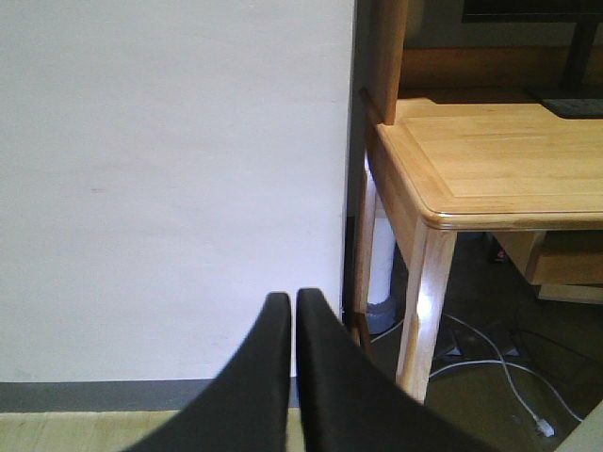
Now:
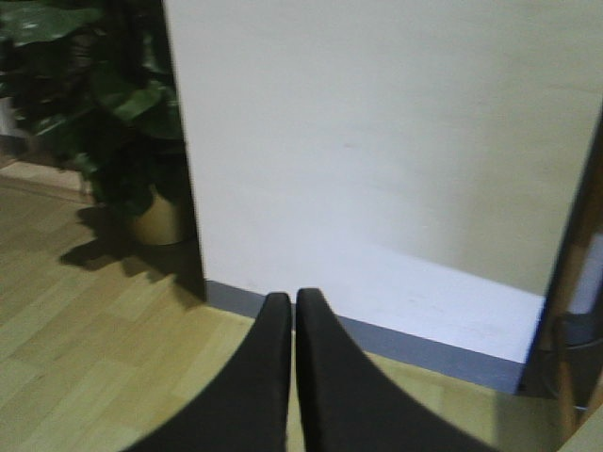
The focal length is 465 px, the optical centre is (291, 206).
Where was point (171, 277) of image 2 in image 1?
out of view
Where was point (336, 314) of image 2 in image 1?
[137, 379]
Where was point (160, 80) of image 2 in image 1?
out of view
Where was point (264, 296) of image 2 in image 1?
[42, 382]
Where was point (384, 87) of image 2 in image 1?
[118, 117]
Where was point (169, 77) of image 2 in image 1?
out of view
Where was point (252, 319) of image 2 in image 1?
[35, 413]
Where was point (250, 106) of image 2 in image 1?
out of view
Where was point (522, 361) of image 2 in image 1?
hidden
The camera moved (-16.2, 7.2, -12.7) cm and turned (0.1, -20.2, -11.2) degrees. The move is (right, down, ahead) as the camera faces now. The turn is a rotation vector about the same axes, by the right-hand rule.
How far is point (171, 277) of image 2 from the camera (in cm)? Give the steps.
Match in image 1: out of view, so can't triangulate
Depth: about 165.9 cm
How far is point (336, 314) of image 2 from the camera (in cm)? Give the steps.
Match in image 1: (137, 379)
Lens distortion: small
With the camera's turn undone = (137, 379) rotated by (-0.1, 20.2, 11.2) degrees = (277, 354)
Disparity in x = 277 - 336 = -59 px
Pixels from centre = 277 - 291 = -14 px
Depth = (focal length * move right - pixels from centre * move ahead) / disparity = (465 * (-16.2) - (-14) * (-12.7)) / (-59) = (-7533 - 177.8) / (-59) = -7710.8 / (-59) = 130.7 cm
